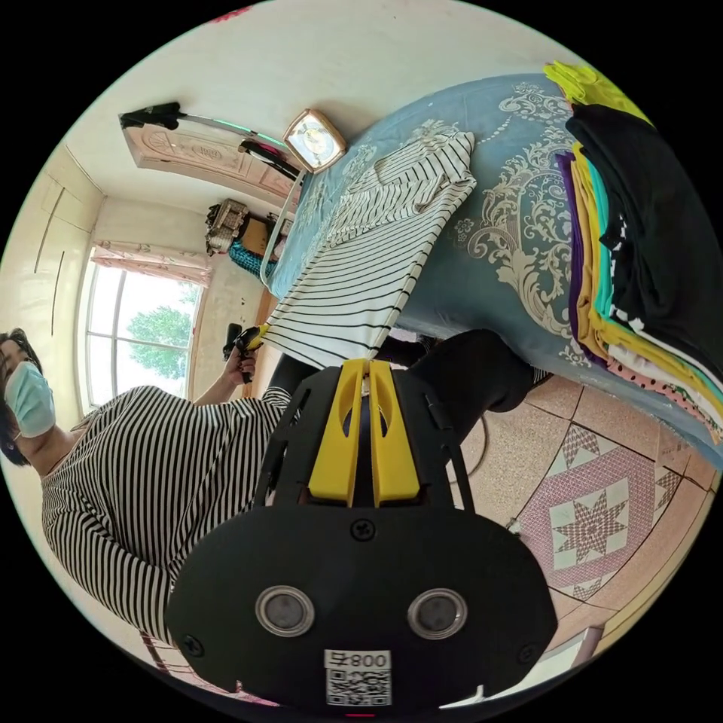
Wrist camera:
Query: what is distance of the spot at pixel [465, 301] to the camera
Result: I'd say 15.4 in.
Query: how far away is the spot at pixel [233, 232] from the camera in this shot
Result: 88.5 in.
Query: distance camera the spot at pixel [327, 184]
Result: Around 40.8 in.
